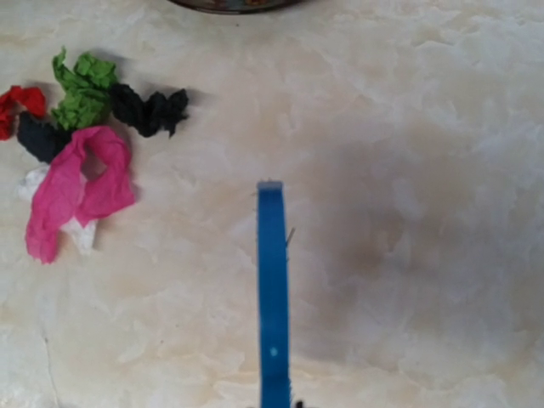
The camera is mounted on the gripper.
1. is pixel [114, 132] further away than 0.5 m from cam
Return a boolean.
false
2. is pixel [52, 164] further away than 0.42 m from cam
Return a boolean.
false
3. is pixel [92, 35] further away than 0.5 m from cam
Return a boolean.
false
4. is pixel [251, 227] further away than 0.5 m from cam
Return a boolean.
false
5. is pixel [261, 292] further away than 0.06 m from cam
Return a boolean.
true
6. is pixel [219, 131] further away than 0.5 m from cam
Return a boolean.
false
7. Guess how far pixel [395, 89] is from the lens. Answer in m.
Somewhere near 0.250 m.
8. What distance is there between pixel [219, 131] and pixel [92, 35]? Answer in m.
0.116 m
